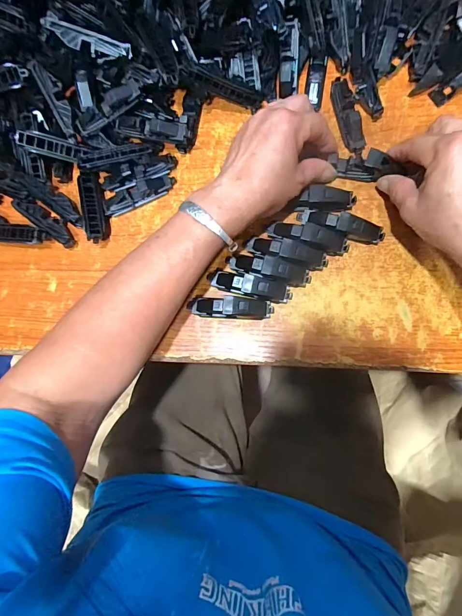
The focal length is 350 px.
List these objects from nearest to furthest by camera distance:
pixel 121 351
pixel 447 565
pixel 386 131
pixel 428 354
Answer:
1. pixel 121 351
2. pixel 428 354
3. pixel 386 131
4. pixel 447 565

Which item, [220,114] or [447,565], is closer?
[220,114]

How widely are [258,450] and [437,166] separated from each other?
1.353ft

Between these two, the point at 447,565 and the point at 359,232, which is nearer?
the point at 359,232

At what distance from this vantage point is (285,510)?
0.381 m

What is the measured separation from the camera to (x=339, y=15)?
13.28 inches

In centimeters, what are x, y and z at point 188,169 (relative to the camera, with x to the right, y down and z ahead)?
(-4.5, -14.7, 36.7)

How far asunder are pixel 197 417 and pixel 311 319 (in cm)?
20.6

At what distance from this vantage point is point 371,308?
33.0 cm

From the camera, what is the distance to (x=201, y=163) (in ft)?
1.205

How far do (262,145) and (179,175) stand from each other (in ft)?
0.381

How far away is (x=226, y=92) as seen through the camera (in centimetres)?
34.6

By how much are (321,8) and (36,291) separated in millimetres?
399

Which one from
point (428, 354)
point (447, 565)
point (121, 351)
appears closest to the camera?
point (121, 351)

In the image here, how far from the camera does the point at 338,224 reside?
0.322 meters

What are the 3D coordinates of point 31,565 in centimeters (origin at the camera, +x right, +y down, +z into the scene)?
(-10.2, 13.2, 17.7)

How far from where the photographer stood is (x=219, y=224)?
28.0 centimetres

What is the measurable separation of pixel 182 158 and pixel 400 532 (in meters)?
0.517

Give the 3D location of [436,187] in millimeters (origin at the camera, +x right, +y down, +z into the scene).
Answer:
(154, -90, 260)

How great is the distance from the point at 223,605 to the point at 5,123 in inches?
18.92

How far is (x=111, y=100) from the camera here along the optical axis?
0.343m

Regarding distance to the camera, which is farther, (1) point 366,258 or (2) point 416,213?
(1) point 366,258

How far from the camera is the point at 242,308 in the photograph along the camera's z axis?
1.063ft
